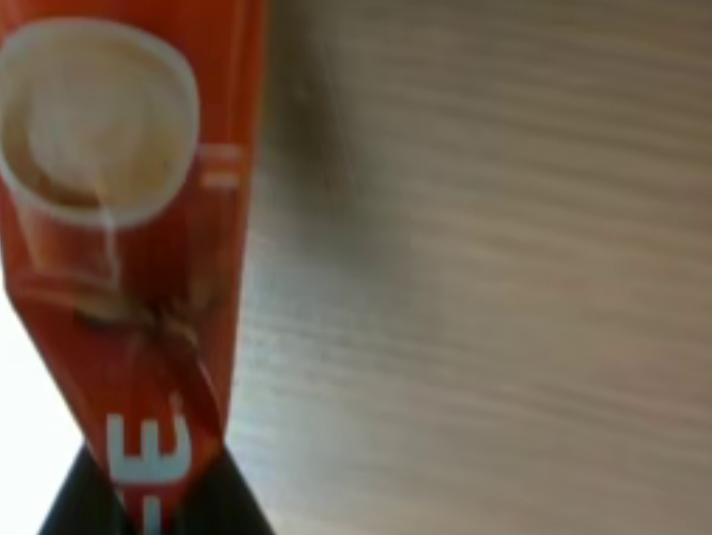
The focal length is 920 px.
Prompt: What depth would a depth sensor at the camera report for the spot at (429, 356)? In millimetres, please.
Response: The camera is 176mm from the spot at (429, 356).

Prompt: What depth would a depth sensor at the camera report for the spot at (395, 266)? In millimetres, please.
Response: The camera is 168mm from the spot at (395, 266).

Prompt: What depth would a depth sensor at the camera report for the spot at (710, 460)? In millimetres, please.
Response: The camera is 193mm from the spot at (710, 460).

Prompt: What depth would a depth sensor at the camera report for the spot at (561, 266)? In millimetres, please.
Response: The camera is 173mm from the spot at (561, 266).

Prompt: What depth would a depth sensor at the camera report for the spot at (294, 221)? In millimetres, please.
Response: The camera is 162mm from the spot at (294, 221).

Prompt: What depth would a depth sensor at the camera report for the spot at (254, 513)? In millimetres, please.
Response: The camera is 76mm from the spot at (254, 513).

